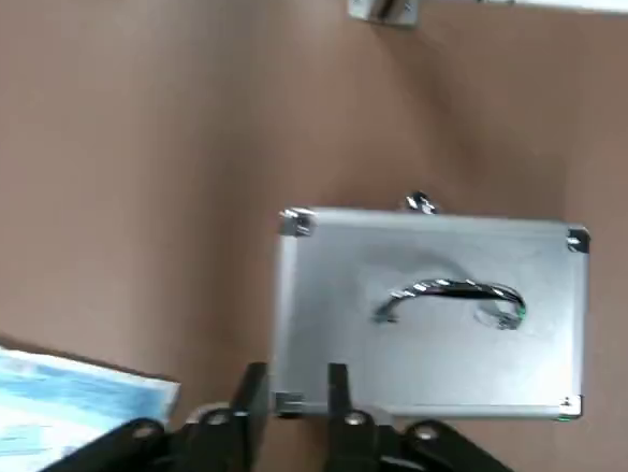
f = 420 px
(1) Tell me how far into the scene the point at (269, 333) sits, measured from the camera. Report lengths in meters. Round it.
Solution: The camera is 0.45 m from the point at (269, 333).
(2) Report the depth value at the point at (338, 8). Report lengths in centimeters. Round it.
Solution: 48 cm or so.
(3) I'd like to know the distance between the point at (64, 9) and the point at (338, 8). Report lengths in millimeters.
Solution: roughly 293 mm
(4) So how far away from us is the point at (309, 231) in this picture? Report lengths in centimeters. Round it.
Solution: Depth: 30 cm.
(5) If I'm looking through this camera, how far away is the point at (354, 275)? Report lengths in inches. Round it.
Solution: Around 12 in.
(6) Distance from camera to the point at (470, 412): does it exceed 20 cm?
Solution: yes
